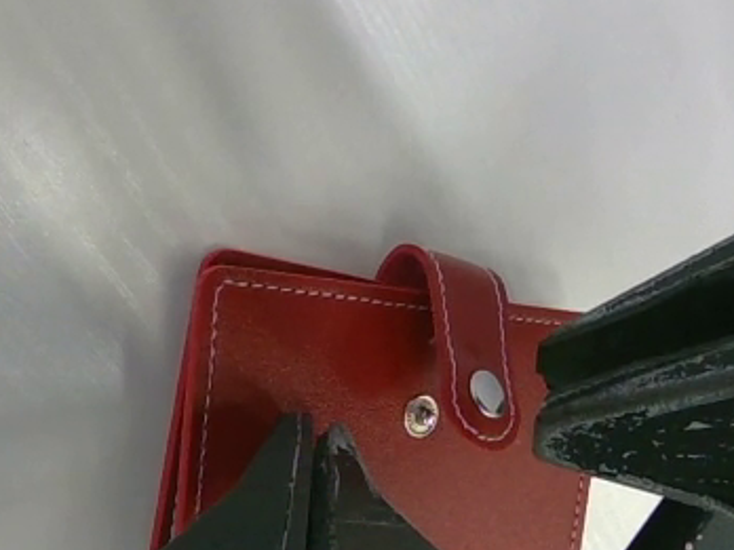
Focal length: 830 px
Give me the range from the camera to the point at (327, 279). Reply in plain English.
It's about 15.5 centimeters away.
how far away is the point at (190, 188) from the camera in this shot
Reply in plain English.
Depth: 15.2 centimeters.
Is the point at (125, 245) nearer than 20 centimeters to the camera or not? Reply YES or NO.
YES
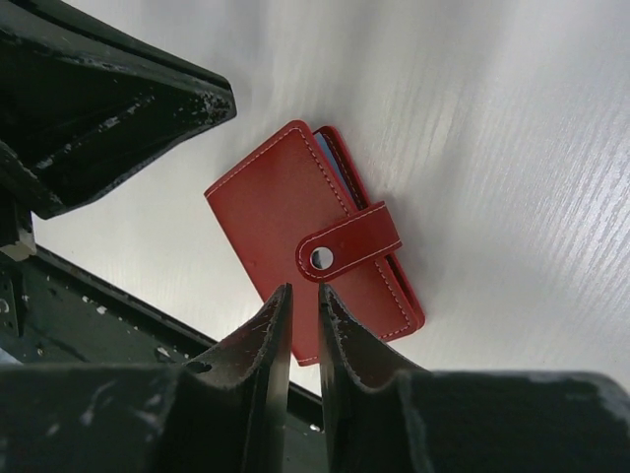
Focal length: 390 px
Give me the range from the camera to the point at (236, 203). Reply in plain English.
It's about 19.0 centimeters away.
how far away is the point at (369, 98) from the camera in this shot
Reply in plain English.
Depth: 16.4 centimeters.
Is the point at (384, 165) nearer than 20 centimeters to the camera or not? Reply YES or NO.
YES
